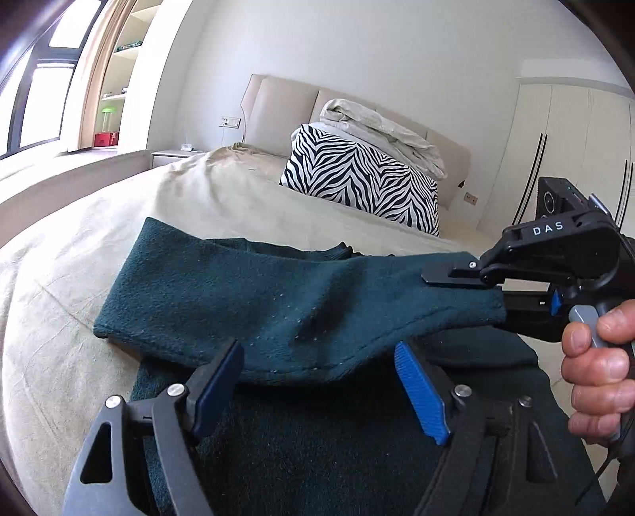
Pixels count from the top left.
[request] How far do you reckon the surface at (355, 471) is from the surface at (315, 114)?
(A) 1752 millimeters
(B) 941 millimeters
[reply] (A) 1752 millimeters
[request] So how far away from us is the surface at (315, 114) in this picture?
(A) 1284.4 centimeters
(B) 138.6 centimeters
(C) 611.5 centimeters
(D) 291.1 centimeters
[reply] (B) 138.6 centimeters
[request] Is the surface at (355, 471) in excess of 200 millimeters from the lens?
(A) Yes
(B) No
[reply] (B) No
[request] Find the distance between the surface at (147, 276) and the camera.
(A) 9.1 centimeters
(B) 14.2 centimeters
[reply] (B) 14.2 centimeters
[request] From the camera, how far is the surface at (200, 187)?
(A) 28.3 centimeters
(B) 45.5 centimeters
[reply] (B) 45.5 centimeters
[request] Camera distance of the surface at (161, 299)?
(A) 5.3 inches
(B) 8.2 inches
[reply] (A) 5.3 inches
